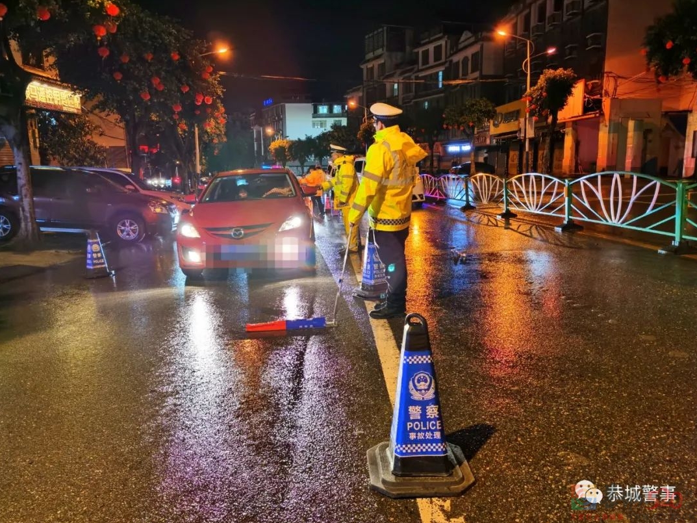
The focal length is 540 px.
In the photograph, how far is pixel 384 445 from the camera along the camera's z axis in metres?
3.11

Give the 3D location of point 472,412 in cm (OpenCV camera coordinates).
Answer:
(83, 101, 359)

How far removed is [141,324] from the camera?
6052 mm

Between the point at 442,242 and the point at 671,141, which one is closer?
the point at 442,242

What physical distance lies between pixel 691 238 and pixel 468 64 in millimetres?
48848

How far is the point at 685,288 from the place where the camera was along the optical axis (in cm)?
654

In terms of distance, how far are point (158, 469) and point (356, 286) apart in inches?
179

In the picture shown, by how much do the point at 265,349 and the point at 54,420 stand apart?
184 cm

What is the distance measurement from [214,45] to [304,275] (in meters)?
18.8

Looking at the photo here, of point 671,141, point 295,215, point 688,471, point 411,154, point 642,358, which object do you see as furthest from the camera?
point 671,141

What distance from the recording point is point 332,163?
40.7 feet

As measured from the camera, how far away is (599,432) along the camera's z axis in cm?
327

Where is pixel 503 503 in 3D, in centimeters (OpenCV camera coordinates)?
(76, 119, 265)

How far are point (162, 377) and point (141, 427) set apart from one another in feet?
2.88

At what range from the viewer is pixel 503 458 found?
9.95 ft

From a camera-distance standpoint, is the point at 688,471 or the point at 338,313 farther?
the point at 338,313

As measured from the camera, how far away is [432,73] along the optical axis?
62.0m

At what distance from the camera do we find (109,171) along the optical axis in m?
14.8

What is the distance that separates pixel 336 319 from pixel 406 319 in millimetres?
3092

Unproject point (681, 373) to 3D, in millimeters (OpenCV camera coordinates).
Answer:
(2512, 844, 4068)

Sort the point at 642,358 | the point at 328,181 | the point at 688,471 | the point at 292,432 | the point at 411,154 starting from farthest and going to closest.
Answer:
the point at 328,181 → the point at 411,154 → the point at 642,358 → the point at 292,432 → the point at 688,471

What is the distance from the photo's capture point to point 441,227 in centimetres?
1338
